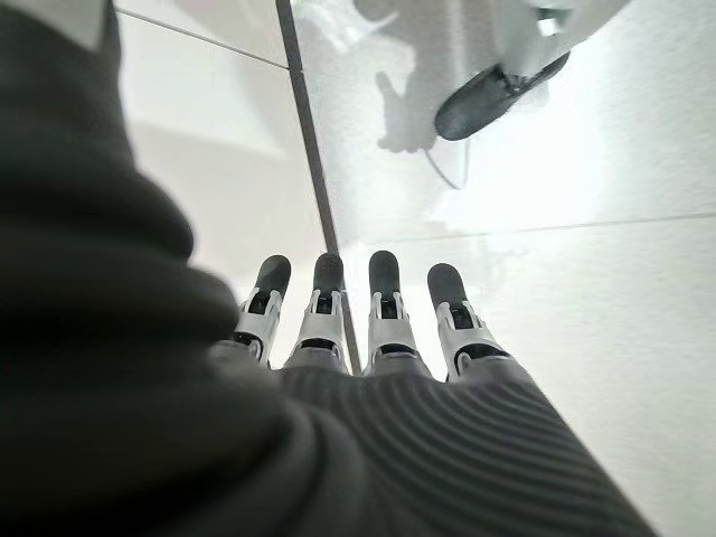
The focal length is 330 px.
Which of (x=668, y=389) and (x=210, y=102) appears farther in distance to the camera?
(x=668, y=389)

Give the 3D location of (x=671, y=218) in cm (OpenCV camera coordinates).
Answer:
(46.4, -7.1, 43.9)

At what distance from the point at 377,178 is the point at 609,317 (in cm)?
41.5

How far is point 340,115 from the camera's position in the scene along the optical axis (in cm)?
53.1

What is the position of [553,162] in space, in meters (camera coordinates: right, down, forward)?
(0.318, -0.153, 0.467)

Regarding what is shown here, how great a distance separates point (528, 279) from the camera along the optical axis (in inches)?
20.68

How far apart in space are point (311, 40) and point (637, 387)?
2.436 ft

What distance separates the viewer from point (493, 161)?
490mm

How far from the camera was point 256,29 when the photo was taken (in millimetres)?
407

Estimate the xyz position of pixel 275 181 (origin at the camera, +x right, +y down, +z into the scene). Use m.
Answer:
(-0.067, -0.115, 0.427)

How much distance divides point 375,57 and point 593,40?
0.276 metres

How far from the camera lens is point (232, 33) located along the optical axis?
0.372 meters

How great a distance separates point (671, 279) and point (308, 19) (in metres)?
0.647

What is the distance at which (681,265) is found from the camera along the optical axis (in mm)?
451

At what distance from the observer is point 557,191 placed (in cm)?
47.7

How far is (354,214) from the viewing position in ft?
1.885

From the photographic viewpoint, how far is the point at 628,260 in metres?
0.473

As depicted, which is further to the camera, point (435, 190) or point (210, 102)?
point (435, 190)

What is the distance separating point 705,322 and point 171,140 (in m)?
0.725

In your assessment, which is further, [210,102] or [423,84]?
[423,84]

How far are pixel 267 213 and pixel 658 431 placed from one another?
699 millimetres
